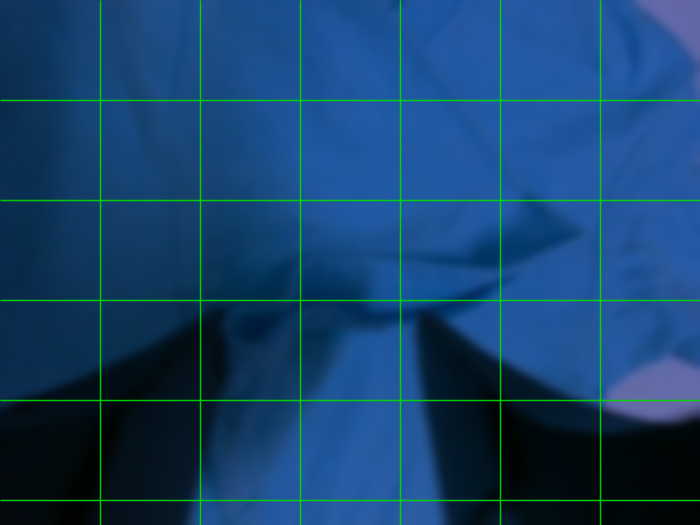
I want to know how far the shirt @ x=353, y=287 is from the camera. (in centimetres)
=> Around 18 cm.
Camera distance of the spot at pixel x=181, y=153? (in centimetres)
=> Around 15 cm.
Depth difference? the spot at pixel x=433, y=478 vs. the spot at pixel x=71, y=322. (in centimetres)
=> Around 9 cm.
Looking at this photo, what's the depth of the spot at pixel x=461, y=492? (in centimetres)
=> Around 10 cm.
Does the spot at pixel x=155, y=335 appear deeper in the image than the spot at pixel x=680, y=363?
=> No.
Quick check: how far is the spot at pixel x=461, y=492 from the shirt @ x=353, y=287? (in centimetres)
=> Around 9 cm.
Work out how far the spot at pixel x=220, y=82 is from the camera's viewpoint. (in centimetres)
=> Around 14 cm.
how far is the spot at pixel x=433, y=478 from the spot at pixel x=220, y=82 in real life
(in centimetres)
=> Around 20 cm.
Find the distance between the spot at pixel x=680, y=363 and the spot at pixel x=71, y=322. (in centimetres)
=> Around 34 cm.
